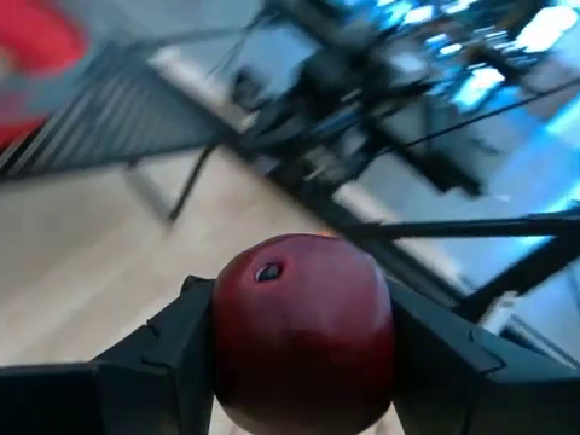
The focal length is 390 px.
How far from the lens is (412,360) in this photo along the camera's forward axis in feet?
0.271

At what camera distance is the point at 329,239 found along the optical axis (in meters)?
0.094

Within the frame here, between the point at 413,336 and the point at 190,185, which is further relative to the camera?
the point at 190,185

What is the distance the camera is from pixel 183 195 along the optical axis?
18.44 inches

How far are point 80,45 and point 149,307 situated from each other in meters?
0.257

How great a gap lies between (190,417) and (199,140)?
1.241ft

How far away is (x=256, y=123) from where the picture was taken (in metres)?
0.436

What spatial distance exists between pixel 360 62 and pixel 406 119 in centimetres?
69.8

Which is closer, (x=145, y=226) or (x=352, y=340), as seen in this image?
(x=352, y=340)

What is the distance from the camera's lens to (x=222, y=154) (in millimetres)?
668

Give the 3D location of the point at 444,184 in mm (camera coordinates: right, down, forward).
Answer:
(364, -79, 959)

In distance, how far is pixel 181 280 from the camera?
17.70 inches

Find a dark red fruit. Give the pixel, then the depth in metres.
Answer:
(303, 334), 0.079 metres

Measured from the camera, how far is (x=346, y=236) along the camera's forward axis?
0.671m

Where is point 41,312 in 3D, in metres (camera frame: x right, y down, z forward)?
(-0.232, 0.089, 0.345)

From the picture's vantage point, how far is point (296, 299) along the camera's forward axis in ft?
0.265

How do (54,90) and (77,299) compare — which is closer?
(54,90)

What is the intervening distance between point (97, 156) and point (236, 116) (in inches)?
7.94
